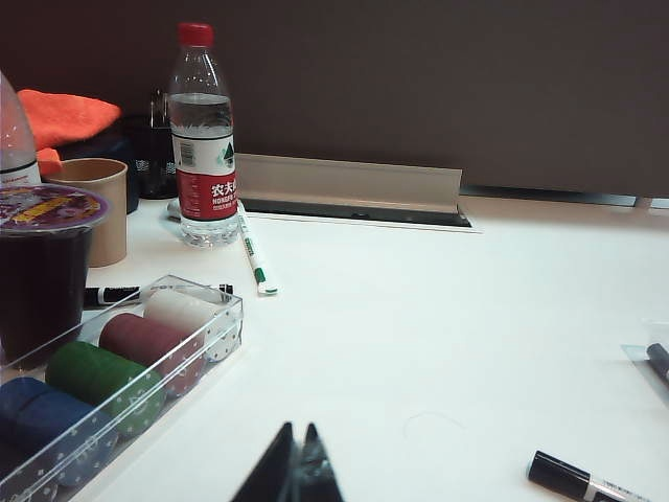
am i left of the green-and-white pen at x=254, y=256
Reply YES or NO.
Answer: NO
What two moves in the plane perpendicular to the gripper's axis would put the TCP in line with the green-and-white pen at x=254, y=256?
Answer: left by 3.5 in, down by 6.8 in
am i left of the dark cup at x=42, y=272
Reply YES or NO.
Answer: NO
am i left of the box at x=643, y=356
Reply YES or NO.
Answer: YES
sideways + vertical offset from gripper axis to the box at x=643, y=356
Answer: right by 10.4 in, down by 7.8 in
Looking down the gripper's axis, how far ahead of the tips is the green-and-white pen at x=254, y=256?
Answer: 14.9 in
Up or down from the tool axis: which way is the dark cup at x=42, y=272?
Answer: down
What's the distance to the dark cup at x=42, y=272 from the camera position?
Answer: 12.0 in
